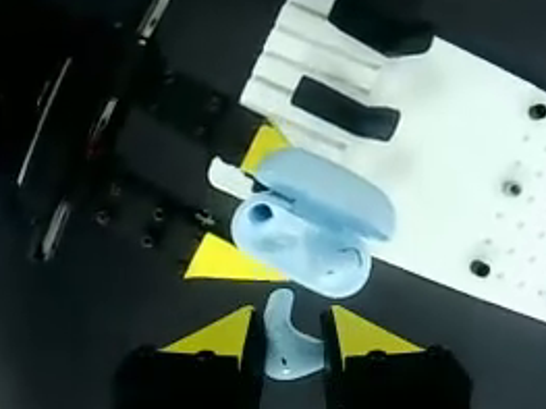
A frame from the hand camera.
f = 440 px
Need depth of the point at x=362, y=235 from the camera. 14.2 cm or so.
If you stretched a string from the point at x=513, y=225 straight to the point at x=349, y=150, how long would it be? approx 13.0 cm
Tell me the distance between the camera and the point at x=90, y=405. The depth is 32.4 cm.
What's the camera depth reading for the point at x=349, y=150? 28.7 cm.
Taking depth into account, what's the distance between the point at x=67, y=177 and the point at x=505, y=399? Around 34.0 cm.
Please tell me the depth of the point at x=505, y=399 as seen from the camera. 29.3 cm from the camera.
